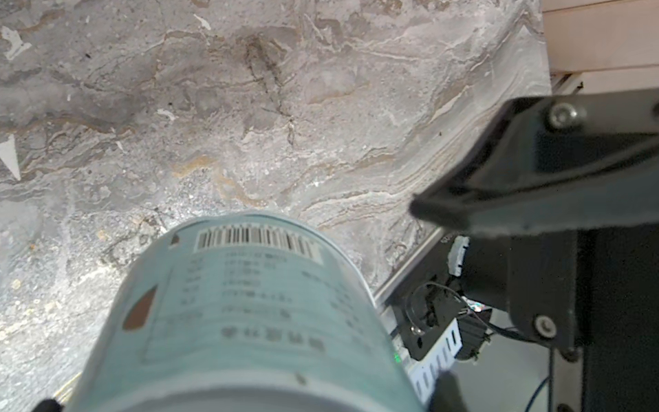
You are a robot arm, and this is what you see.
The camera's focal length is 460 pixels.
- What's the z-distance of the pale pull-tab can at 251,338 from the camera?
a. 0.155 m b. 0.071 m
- b
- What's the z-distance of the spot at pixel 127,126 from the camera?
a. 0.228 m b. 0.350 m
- a
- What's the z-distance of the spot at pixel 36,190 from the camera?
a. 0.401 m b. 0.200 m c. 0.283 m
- b
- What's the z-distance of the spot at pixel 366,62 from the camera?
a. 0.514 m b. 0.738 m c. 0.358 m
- c
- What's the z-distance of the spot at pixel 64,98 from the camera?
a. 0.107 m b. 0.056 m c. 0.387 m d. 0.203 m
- d
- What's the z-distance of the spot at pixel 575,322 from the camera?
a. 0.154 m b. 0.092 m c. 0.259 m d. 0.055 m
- a
